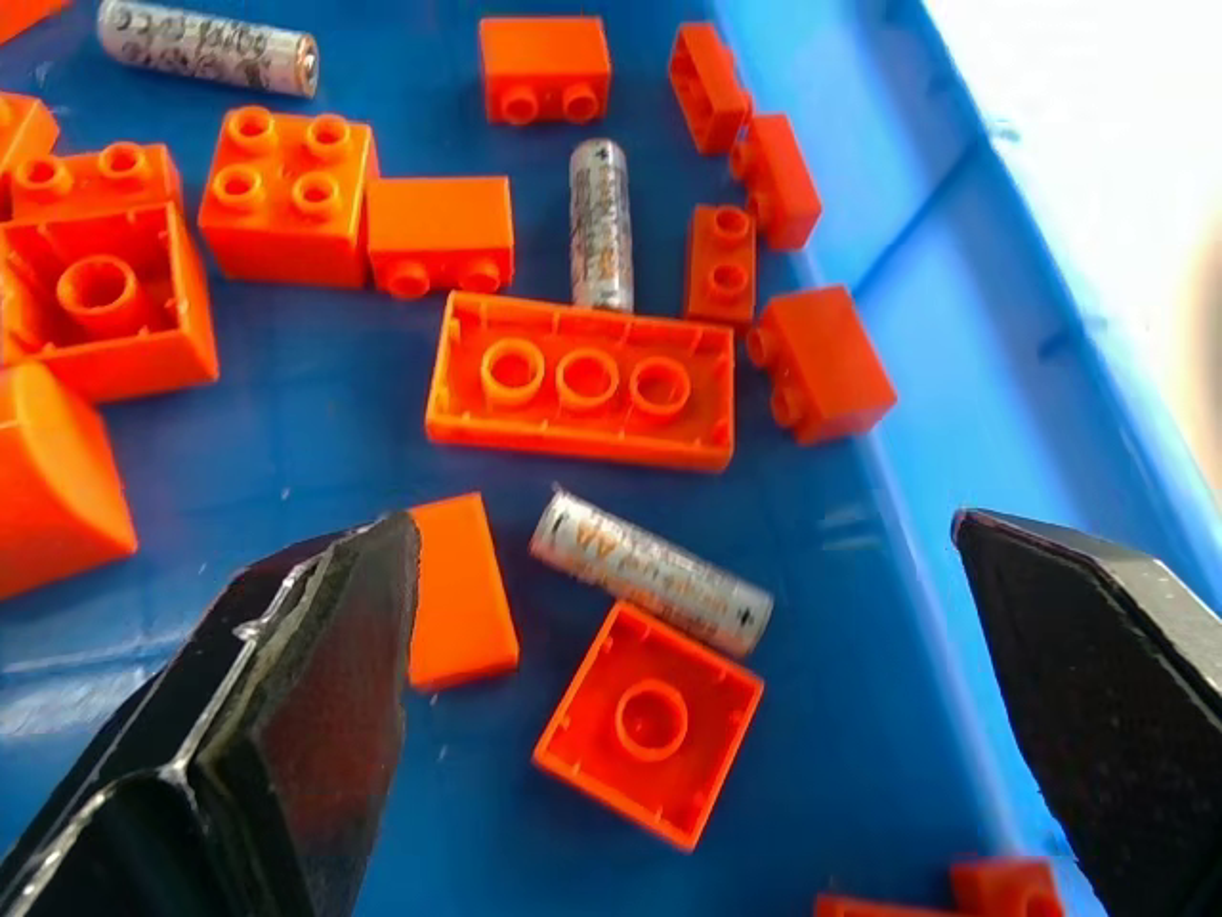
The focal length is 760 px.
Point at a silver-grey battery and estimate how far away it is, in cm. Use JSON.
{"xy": [579, 539], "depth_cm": 14.0}
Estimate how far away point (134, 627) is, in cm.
13.4
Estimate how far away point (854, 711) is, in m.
0.146
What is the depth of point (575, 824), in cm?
13.0
